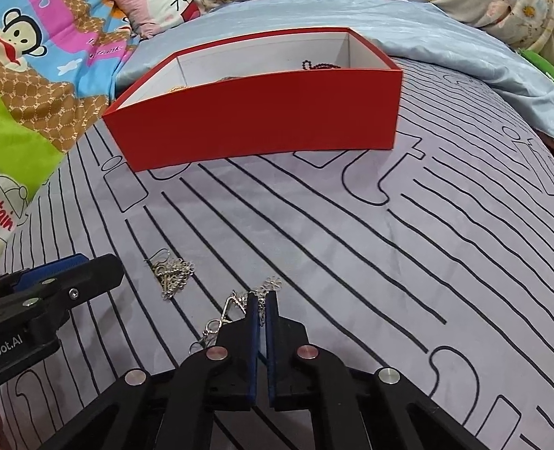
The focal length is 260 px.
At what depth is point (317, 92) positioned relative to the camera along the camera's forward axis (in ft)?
0.51

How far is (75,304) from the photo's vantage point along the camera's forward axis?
90 millimetres

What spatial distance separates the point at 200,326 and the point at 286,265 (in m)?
0.06

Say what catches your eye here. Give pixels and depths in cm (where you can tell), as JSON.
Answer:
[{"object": "silver filigree earring", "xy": [240, 304]}, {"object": "open red cardboard box", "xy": [257, 110], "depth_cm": 16.7}]

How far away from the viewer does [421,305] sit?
0.12 m

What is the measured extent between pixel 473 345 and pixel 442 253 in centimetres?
5.6

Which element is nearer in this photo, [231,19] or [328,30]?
[328,30]

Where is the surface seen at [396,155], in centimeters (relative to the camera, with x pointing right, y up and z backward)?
(9.2, 5.4, -18.2)

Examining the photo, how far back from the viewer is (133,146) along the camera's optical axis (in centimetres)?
19.1

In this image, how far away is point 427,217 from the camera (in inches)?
5.75

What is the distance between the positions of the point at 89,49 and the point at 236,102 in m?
0.61

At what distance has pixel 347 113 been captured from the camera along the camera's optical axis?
0.541 ft

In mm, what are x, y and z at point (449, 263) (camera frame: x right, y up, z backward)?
(99, -21, -125)

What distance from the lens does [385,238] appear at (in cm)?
14.2

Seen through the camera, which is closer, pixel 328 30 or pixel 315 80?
pixel 315 80

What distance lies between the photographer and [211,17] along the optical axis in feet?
2.28

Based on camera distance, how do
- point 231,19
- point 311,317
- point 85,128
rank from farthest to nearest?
point 231,19
point 85,128
point 311,317

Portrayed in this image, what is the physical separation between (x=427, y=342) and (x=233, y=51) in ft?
1.16
